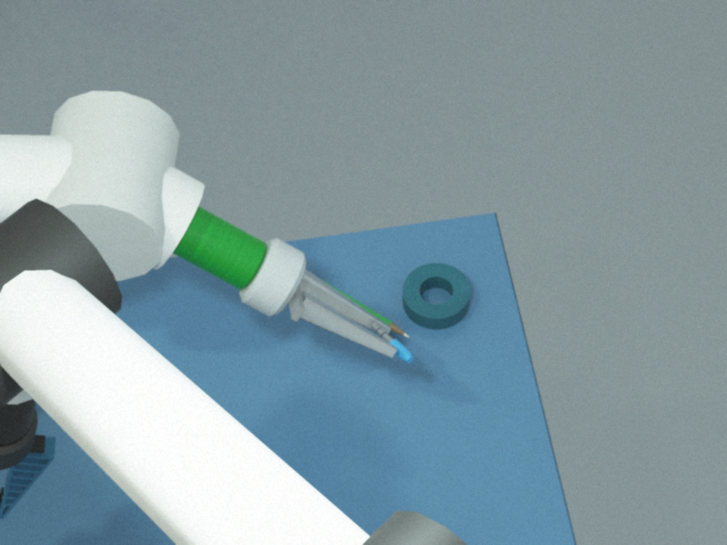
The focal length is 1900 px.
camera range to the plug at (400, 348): 1.65 m
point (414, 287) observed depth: 1.81 m
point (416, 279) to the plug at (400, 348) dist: 0.18 m
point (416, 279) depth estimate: 1.82 m
